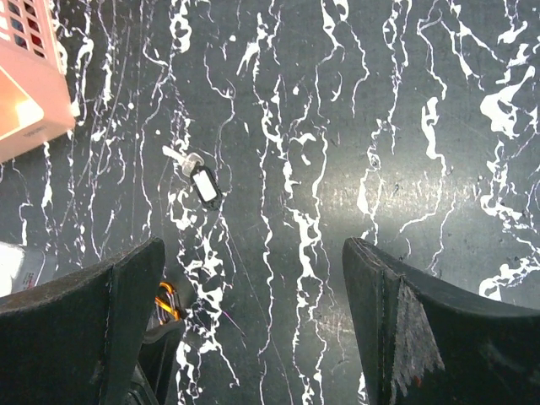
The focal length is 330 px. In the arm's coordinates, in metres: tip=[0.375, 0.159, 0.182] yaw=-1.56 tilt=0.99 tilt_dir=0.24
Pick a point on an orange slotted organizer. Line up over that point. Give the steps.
Orange slotted organizer: pixel (23, 29)
Spot straight below the gripper: (316, 236)
Error right in the image ≈ -0.317 m
Error up in the image ≈ 0.227 m
Image right, in the arm's axes = (cos(yaw), sin(yaw)) = (cos(-1.56), sin(-1.56)) = (0.011, -1.000)
Image up, in the arm's axes = (-sin(yaw), cos(yaw)) = (1.000, 0.011)
Move = error right × image right + error up × image up = -0.317 × (0.011, -1.000) + 0.227 × (1.000, 0.011) = (0.224, 0.319) m
New position = tip + move = (0.375, 0.159) + (0.224, 0.319) = (0.599, 0.478) m
Distance to move = √(0.224² + 0.319²) = 0.390 m
Lined up to begin with (within 0.02 m)? 0.390 ≥ 0.02, so no
